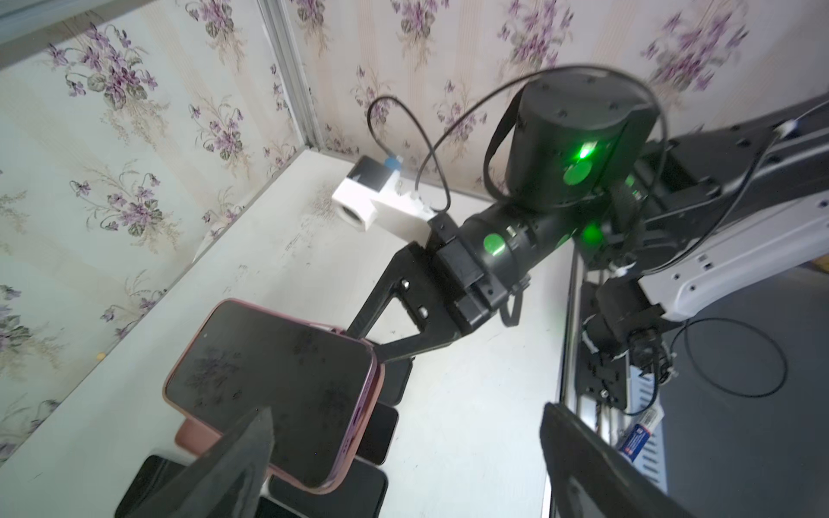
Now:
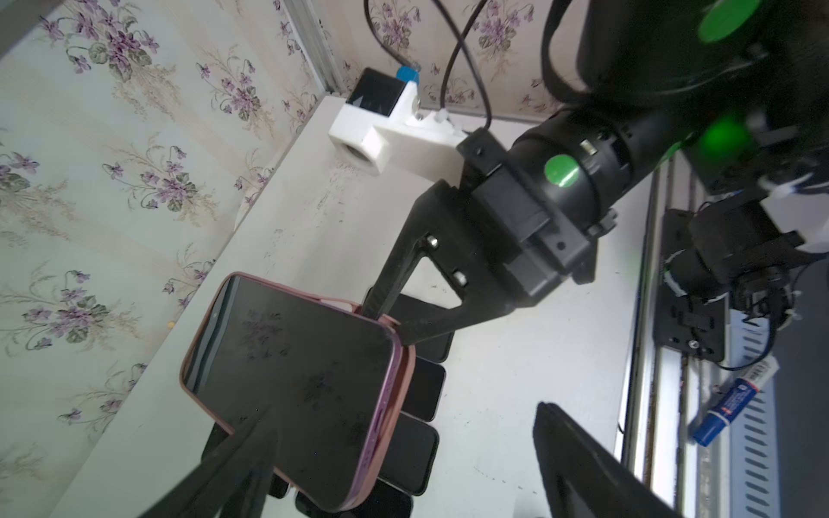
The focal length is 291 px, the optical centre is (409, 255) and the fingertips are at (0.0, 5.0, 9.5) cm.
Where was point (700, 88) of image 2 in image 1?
[572, 206]
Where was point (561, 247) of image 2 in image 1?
[490, 293]
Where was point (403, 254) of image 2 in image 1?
[383, 292]
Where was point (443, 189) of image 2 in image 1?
[414, 248]
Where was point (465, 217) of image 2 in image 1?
[429, 269]
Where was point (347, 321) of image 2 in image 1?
[334, 340]
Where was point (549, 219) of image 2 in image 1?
[484, 275]
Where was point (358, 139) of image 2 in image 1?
[355, 205]
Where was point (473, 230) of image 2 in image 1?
[434, 278]
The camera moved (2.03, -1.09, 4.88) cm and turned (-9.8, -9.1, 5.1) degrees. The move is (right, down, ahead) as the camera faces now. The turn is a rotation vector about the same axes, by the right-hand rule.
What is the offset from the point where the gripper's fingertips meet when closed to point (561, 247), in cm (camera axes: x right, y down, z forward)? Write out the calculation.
Same point in image 1: (490, 293)
Lens distortion: small, but non-square pixels can throw off triangulation
Estimated depth ≈ 10.7 cm
Right of the camera = (x − centre x) × depth ÷ focal length = (561 − 409) × 10.7 ÷ 291 = 5.6 cm
Down from the camera = (y − centre y) × depth ÷ focal length = (247 − 255) × 10.7 ÷ 291 = -0.3 cm
From the fingertips = (right, down, depth) − fingertips = (5.6, -0.3, 10.7) − (0.0, 5.0, 9.5) = (5.6, -5.3, 1.2) cm
Is that point where the fingertips would close? no
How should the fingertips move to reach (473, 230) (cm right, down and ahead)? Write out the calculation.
Same point in image 1: (434, 278)
Lens distortion: small
Corrected for the turn = (434, 278) rotated by (9.8, 9.1, -5.1) degrees = (482, 224)
Parallax in x = 482 − 473 = 9 px, too small to triangulate
Estimated depth ≈ 13.4 cm
Right of the camera = (x − centre x) × depth ÷ focal length = (473 − 409) × 13.4 ÷ 291 = 2.9 cm
Down from the camera = (y − centre y) × depth ÷ focal length = (230 − 255) × 13.4 ÷ 291 = -1.2 cm
From the fingertips = (right, down, depth) − fingertips = (2.9, -1.2, 13.4) − (0.0, 5.0, 9.5) = (2.9, -6.2, 3.9) cm
Is that point where the fingertips would close? no
